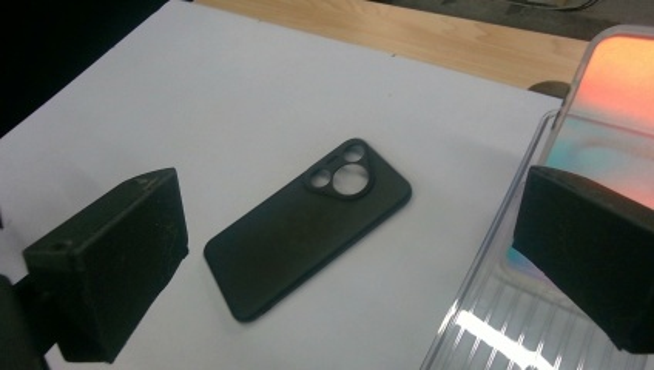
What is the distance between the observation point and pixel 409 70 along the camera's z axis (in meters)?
0.333

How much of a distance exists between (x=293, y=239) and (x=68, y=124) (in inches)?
14.47

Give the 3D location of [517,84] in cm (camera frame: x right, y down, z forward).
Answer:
(18.4, -9.7, 32.0)

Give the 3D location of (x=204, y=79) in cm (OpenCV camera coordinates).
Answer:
(-14.8, -12.8, 40.5)

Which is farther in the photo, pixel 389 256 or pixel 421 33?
pixel 421 33

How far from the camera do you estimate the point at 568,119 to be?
180mm

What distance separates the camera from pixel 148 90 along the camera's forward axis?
0.421 metres

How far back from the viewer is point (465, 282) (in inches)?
8.67

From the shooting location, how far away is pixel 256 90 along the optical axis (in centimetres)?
37.1

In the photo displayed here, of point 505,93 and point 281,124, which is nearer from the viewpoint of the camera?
point 505,93

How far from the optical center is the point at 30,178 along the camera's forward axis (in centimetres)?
38.6

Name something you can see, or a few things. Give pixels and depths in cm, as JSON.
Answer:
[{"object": "phone", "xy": [617, 100], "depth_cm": 17.0}]

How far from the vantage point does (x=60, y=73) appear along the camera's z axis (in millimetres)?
586

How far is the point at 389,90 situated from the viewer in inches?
12.81

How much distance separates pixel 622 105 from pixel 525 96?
122mm

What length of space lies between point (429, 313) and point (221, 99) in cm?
30.4

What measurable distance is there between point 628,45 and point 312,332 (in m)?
0.240

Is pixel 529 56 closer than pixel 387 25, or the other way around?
pixel 529 56
